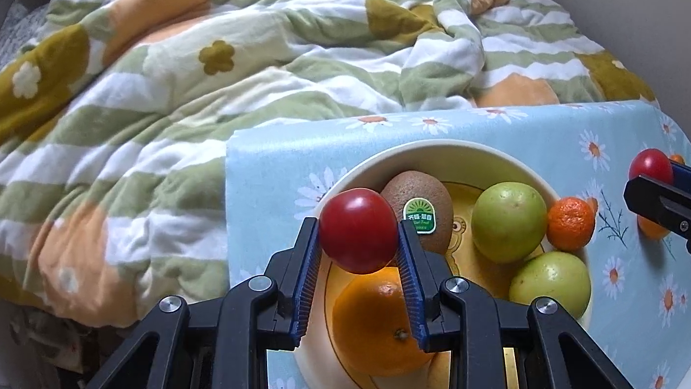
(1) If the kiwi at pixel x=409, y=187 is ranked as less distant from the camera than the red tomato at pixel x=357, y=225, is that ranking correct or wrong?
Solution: wrong
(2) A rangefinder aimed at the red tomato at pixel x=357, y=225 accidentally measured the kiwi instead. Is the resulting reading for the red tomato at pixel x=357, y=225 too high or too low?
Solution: too high
